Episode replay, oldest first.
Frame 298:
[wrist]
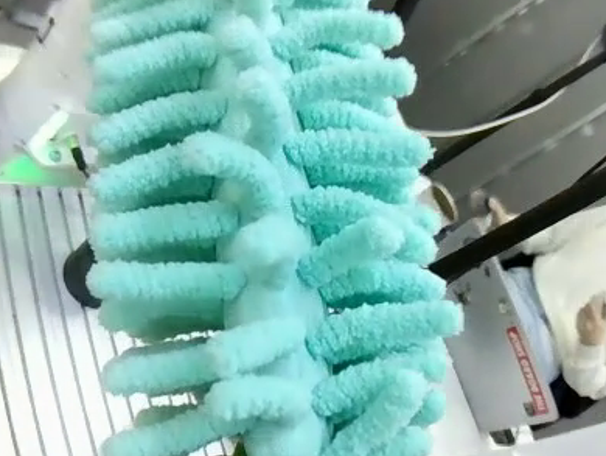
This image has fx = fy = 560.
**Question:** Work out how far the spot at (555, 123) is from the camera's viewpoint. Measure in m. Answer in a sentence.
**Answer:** It's about 2.25 m away.

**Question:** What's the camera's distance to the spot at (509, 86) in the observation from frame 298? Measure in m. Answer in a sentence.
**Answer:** It's roughly 2.41 m from the lens.

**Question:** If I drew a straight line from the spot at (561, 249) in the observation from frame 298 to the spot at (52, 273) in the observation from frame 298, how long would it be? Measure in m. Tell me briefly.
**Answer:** About 1.28 m, straight-line.

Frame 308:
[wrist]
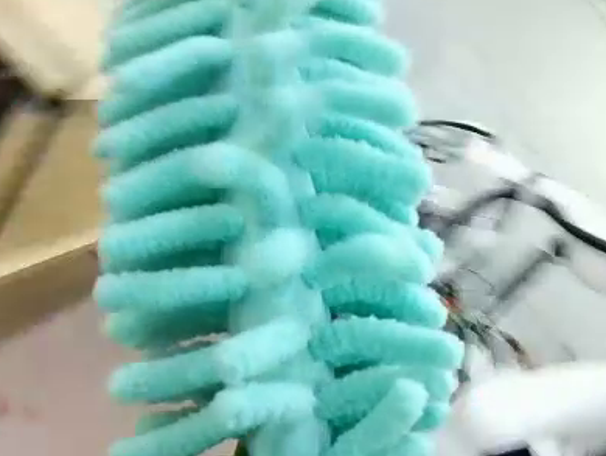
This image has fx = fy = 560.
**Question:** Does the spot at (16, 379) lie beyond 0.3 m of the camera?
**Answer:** yes

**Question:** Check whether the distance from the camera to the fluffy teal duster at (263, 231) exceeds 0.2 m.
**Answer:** no

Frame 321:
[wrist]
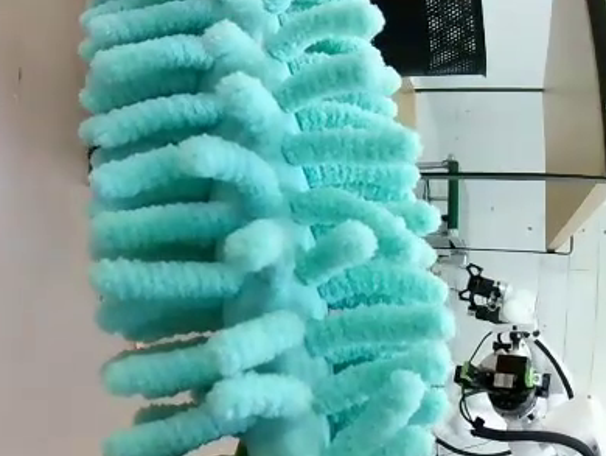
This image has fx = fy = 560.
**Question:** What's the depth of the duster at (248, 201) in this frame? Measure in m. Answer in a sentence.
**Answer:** It's 0.10 m away.

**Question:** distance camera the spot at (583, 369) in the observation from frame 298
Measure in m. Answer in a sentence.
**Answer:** I'd say 1.31 m.

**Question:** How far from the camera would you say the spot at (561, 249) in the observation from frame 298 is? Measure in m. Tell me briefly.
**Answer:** About 1.41 m.

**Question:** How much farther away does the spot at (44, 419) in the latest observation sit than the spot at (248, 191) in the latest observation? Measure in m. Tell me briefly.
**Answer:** Around 0.24 m, I think.

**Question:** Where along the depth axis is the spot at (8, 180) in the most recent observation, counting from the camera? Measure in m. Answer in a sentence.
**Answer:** The spot at (8, 180) in the most recent observation sits about 0.32 m away.

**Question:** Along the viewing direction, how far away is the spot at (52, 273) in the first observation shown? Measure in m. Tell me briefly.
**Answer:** 0.58 m.

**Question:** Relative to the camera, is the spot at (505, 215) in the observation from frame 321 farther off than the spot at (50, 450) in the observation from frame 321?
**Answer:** yes

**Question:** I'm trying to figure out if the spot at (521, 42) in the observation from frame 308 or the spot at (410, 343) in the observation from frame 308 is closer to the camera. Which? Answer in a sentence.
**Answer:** Pretty sure it's the spot at (410, 343) in the observation from frame 308.

